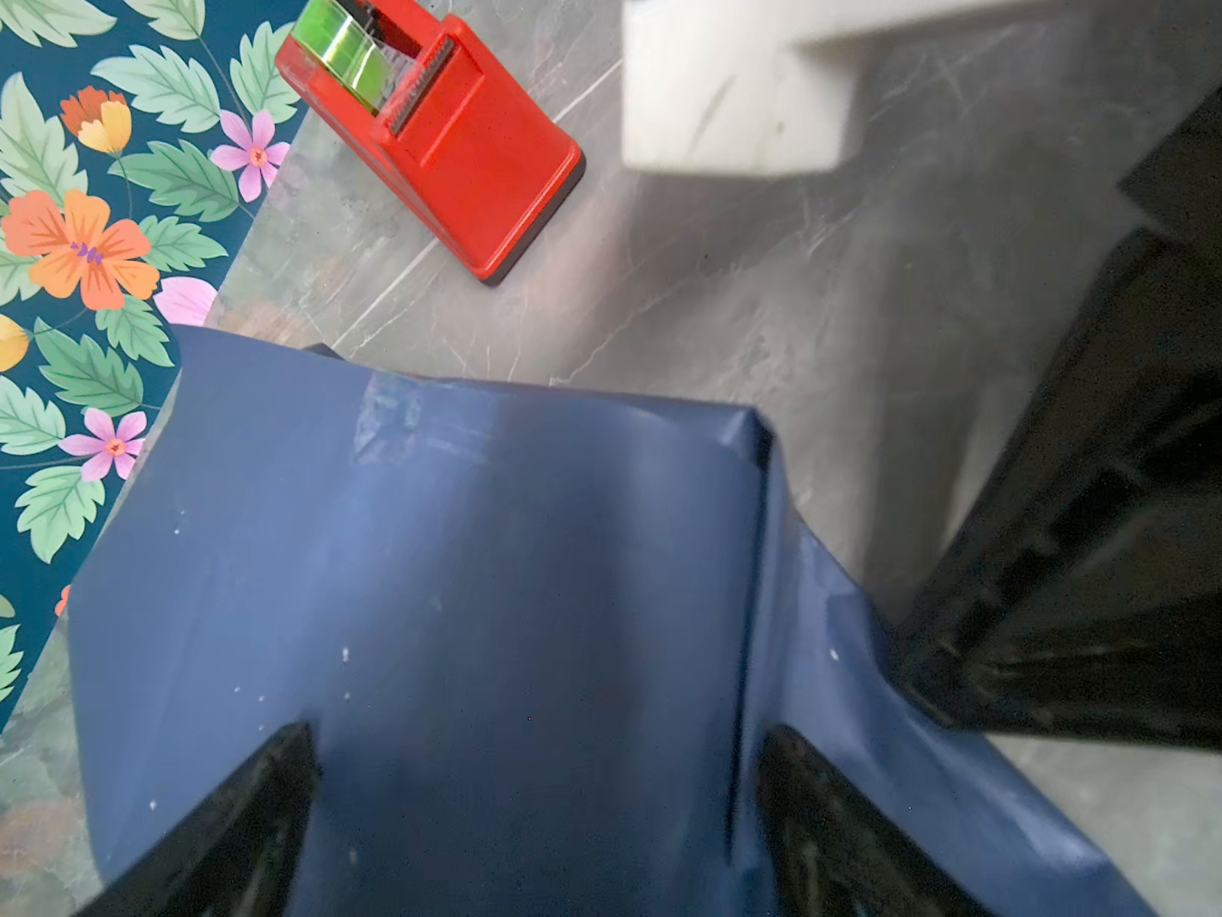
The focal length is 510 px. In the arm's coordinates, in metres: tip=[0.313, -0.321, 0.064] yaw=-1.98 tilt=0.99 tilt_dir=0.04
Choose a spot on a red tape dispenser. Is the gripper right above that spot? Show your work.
Red tape dispenser: at (379, 46)
Going straight down, the gripper lands at: (652, 737)
Error right in the picture ≈ -0.065 m
Error up in the picture ≈ 0.236 m
Picture right, in the arm's axes = (cos(yaw), sin(yaw)) = (cos(-1.98), sin(-1.98)) = (-0.398, -0.917)
Picture up, in the arm's axes = (-sin(yaw), cos(yaw)) = (0.917, -0.398)
Move = error right × picture right + error up × picture up = -0.065 × (-0.398, -0.917) + 0.236 × (0.917, -0.398) = (0.242, -0.034) m
Goal = tip + move = (0.313, -0.321) + (0.242, -0.034) = (0.555, -0.355) m
Distance to move = √(0.242² + (-0.034)²) = 0.244 m
Lined up (within 0.02 m)? 0.244 ≥ 0.02, so no
